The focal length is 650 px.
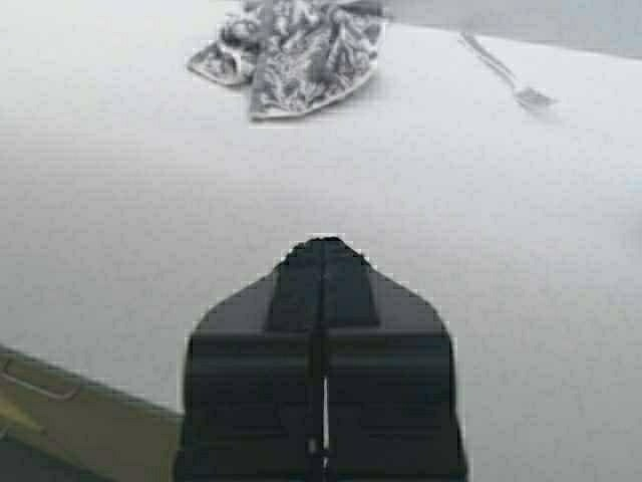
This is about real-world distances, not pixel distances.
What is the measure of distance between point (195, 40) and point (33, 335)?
1.409 ft

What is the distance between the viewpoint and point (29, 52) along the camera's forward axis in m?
0.842

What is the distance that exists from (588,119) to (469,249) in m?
0.219

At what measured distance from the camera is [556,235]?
60.5 centimetres

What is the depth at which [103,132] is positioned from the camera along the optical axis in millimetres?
737

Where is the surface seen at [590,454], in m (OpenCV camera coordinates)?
(0.180, 0.174, 0.483)

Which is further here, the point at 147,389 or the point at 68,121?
the point at 68,121

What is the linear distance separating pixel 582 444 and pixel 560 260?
0.168 meters

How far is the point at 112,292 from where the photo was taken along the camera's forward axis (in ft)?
1.973

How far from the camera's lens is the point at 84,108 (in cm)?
76.5

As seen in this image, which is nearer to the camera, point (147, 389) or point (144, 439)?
point (147, 389)

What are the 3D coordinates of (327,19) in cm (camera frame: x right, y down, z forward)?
(-2.8, -23.9, 75.2)

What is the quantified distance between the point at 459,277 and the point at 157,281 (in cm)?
28.1

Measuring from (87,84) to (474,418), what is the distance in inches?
23.83

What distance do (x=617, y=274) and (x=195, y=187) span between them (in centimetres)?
42.2

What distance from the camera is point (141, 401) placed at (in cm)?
53.7

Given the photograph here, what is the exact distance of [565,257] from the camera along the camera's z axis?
58.9cm

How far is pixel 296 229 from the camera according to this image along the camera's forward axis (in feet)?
2.069

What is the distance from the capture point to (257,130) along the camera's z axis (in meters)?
0.720

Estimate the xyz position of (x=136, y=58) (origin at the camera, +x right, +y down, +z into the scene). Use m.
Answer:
(-0.273, -0.210, 0.817)
